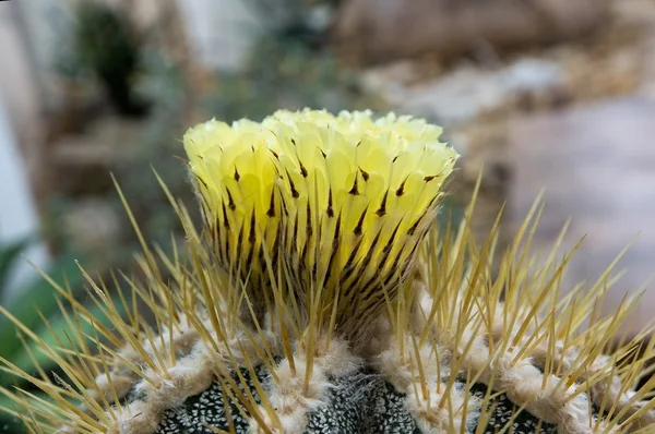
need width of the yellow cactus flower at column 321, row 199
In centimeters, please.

around 4.4 centimeters

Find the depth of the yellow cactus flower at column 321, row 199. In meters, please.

around 0.175 meters

